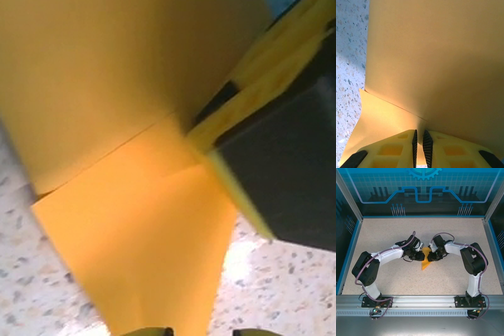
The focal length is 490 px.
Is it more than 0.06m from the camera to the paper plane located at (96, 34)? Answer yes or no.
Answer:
Yes.
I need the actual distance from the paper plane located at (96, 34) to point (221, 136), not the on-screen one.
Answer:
0.053m.
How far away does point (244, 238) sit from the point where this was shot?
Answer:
0.177m.
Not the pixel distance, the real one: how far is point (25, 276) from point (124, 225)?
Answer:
0.033m.
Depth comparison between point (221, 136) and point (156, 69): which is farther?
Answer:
Point (156, 69).
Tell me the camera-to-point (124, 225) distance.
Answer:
0.157m.
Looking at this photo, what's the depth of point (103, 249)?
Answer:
0.155m.
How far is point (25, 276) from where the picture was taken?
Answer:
0.147m.
